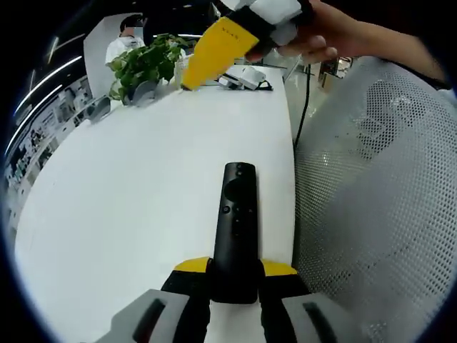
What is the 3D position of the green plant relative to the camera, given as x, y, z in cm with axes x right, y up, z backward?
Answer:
(-38.0, 42.1, -36.4)
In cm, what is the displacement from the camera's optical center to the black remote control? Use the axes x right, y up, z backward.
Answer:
(-0.2, -6.0, -9.8)
